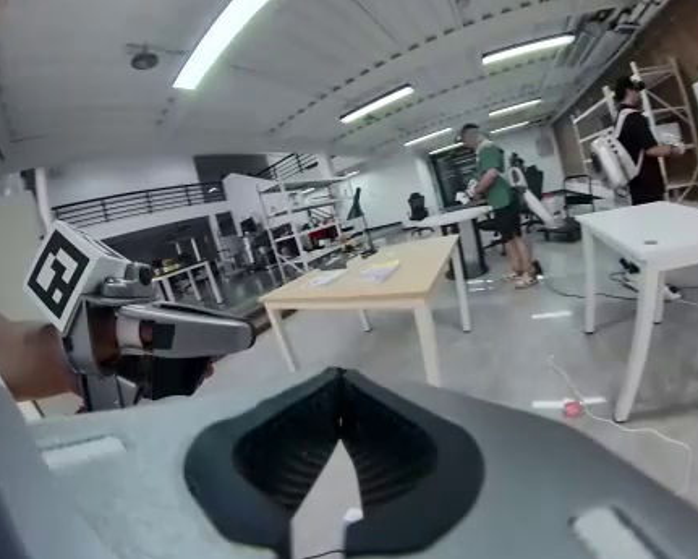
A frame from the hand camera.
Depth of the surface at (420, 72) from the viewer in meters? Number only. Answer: 2.85
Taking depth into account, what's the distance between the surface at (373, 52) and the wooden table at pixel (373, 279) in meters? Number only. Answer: 2.81
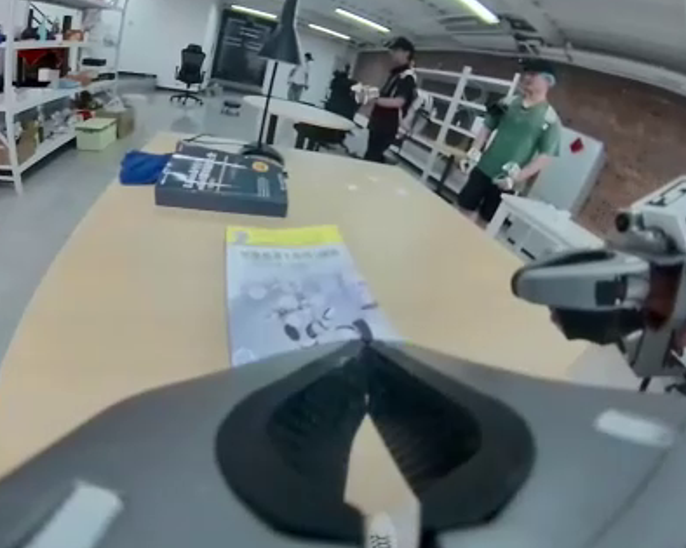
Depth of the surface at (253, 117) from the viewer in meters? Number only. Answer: 4.32
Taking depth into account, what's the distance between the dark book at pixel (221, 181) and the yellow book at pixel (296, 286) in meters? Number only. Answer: 0.29
